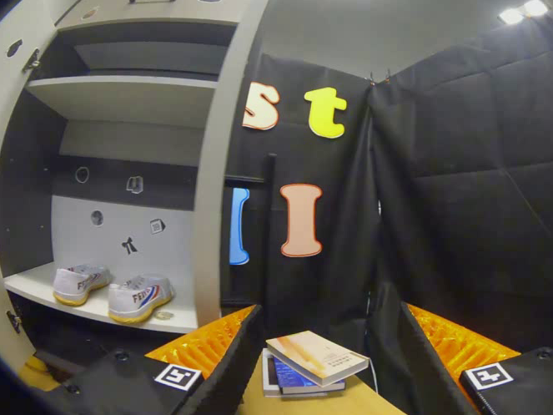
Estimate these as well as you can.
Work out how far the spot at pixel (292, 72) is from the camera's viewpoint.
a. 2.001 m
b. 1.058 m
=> b. 1.058 m
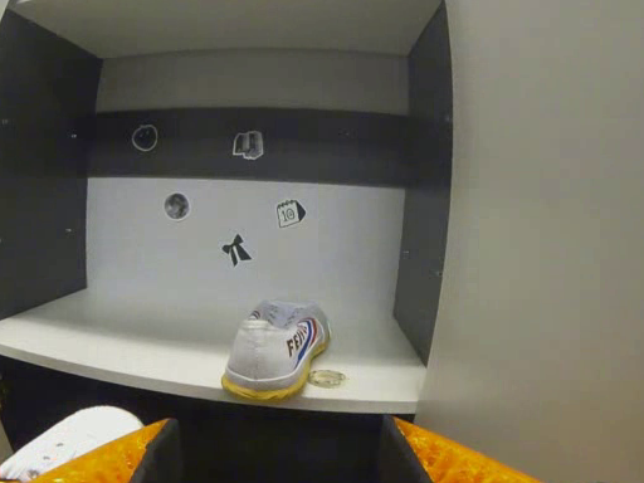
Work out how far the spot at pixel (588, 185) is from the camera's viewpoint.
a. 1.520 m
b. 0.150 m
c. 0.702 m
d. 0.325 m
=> b. 0.150 m
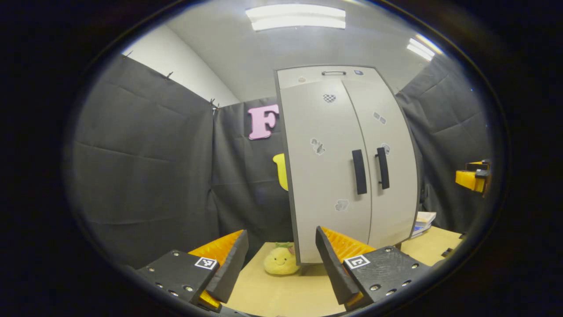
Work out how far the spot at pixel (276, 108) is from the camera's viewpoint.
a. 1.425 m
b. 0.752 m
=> a. 1.425 m
